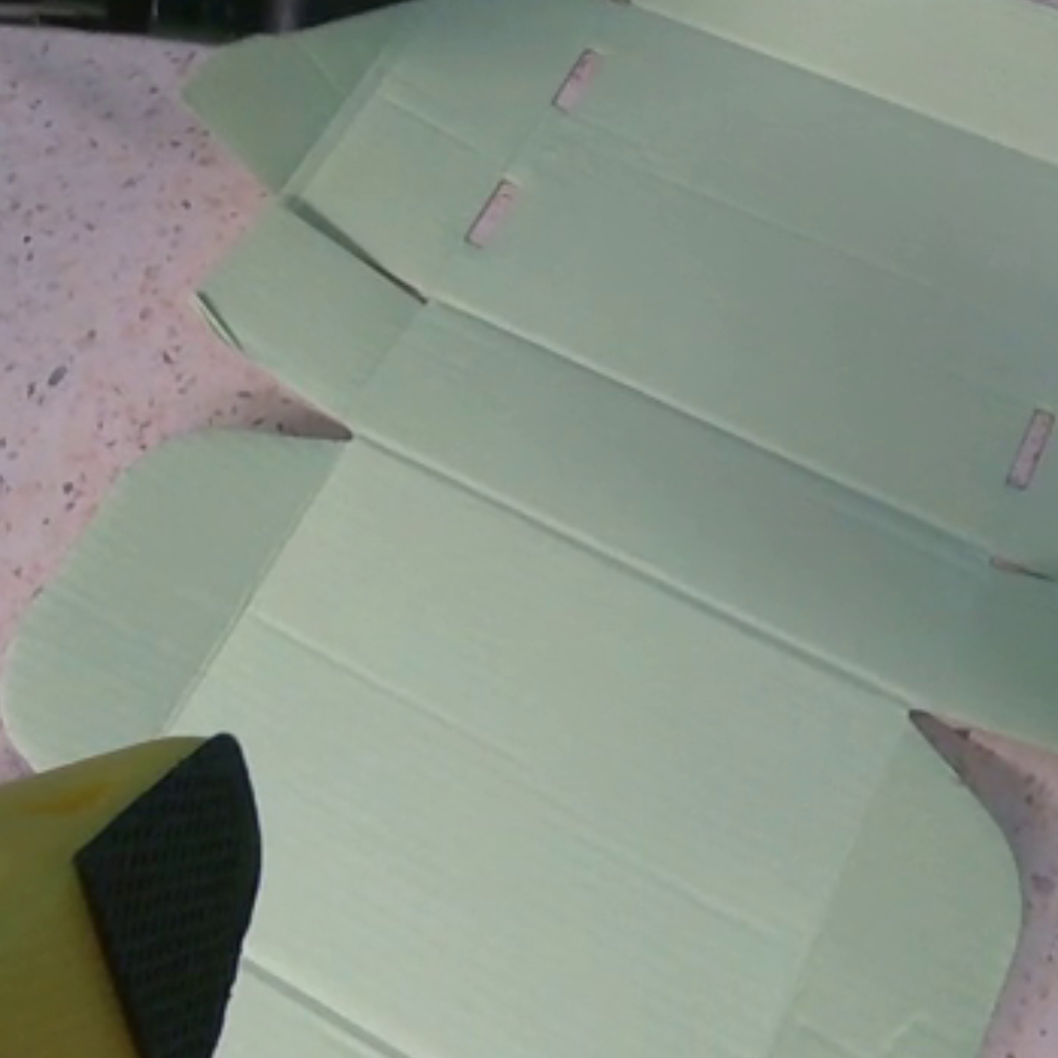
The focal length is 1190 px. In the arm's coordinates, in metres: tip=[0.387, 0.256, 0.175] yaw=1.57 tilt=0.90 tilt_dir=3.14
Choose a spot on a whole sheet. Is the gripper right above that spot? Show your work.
Whole sheet: at (723, 404)
Where the gripper would land: (710, 867)
Error right in the picture ≈ 0.004 m
Error up in the picture ≈ 0.100 m
Picture right, in the arm's axes = (cos(yaw), sin(yaw)) = (cos(1.57), sin(1.57)) = (0.001, 1.000)
Picture up, in the arm's axes = (-sin(yaw), cos(yaw)) = (-1.000, 0.001)
Move = error right × picture right + error up × picture up = 0.004 × (0.001, 1.000) + 0.100 × (-1.000, 0.001) = (-0.100, 0.004) m
Goal = tip + move = (0.387, 0.256) + (-0.100, 0.004) = (0.287, 0.260) m
Length of the move = √((-0.100)² + 0.004²) = 0.100 m
Lined up (within 0.02 m)? 0.100 ≥ 0.02, so no
